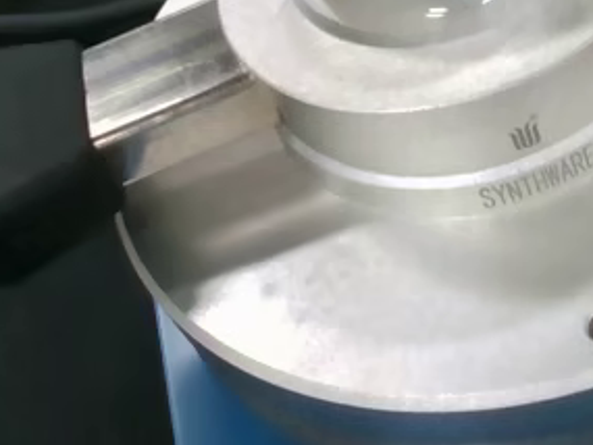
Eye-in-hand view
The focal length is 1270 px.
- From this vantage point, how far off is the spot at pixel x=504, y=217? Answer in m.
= 0.218
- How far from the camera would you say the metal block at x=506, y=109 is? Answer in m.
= 0.200
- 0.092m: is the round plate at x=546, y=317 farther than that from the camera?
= Yep
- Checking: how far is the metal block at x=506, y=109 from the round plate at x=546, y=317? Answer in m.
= 0.035
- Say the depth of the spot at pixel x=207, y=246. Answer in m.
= 0.238
